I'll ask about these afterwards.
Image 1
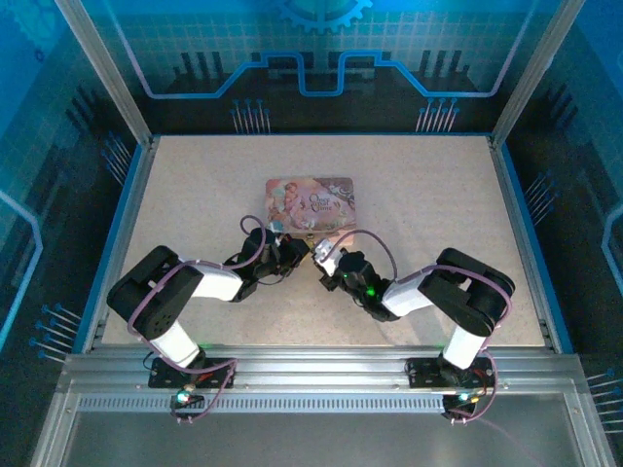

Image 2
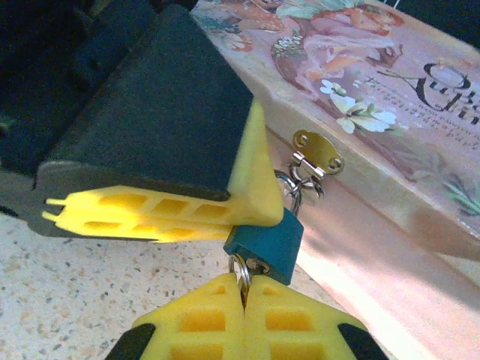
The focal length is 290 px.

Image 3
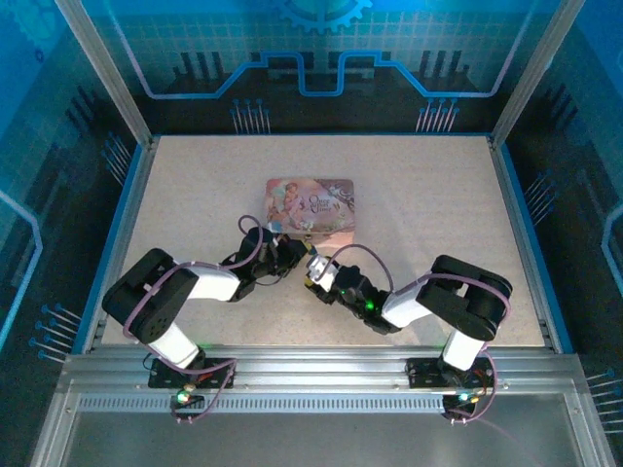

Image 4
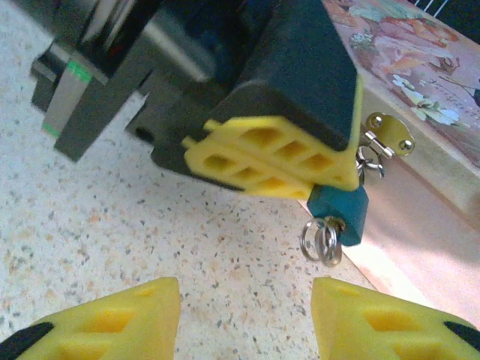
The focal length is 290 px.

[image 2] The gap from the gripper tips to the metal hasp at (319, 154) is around 5.9 cm.
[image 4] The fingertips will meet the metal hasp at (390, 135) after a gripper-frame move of 6.2 cm right, 3.5 cm up and 5.3 cm forward.
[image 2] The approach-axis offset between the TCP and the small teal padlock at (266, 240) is 0.7 cm.
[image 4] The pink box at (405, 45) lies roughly 17.3 cm from the fingertips.
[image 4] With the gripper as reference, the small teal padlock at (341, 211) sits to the right.
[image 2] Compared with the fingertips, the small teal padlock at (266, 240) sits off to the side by 0.7 cm right.
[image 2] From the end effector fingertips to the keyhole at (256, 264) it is 0.9 cm.
